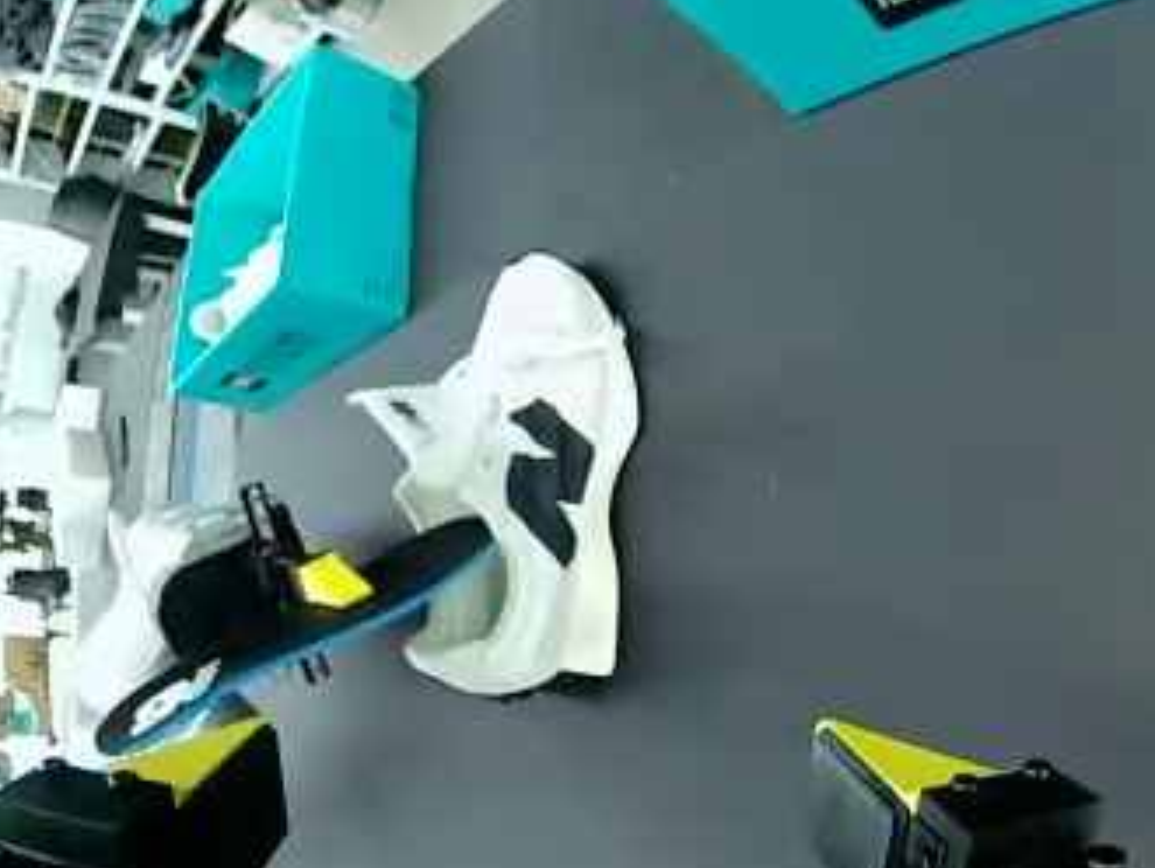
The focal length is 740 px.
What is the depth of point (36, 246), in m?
3.816
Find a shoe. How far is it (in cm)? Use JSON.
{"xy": [519, 442], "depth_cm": 43.3}
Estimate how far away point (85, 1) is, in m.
2.500
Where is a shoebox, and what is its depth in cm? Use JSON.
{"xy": [316, 166], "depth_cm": 63.7}
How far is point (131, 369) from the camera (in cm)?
184.6
